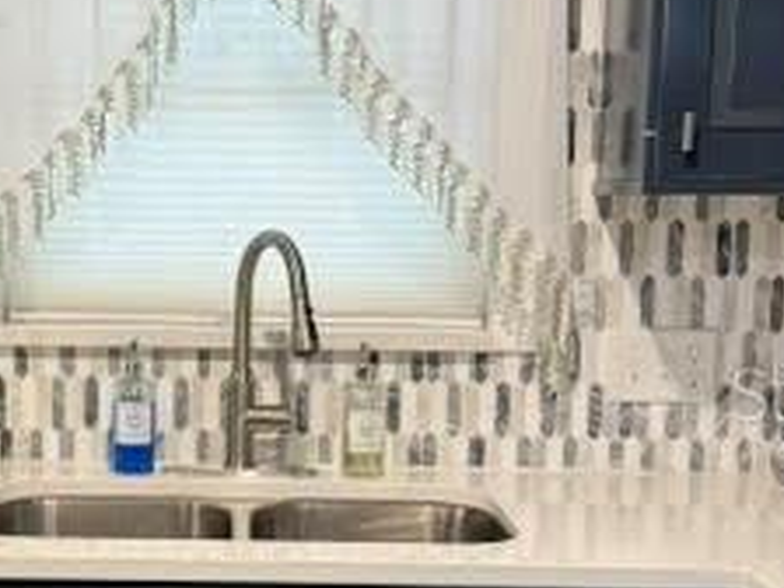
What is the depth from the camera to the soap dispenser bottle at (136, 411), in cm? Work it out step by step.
Edge pixels: (133, 346), (132, 477)
Physical size parallel to the image plane ≈ 21.5 cm
Size in the image = √((133 − 132)² + (477 − 346)²) = 131 px
Focal length ≈ 1670 px
Distance = focal length × physical size ÷ size in the image = 1670 × 21.5 ÷ 131 = 274.1 cm
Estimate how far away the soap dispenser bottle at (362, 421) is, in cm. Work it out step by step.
Edge pixels: (369, 354), (365, 476)
Physical size parallel to the image plane ≈ 20.3 cm
Size in the image = √((369 − 365)² + (476 − 354)²) = 122 px
Distance = focal length × physical size ÷ size in the image = 1670 × 20.3 ÷ 122 = 277.9 cm
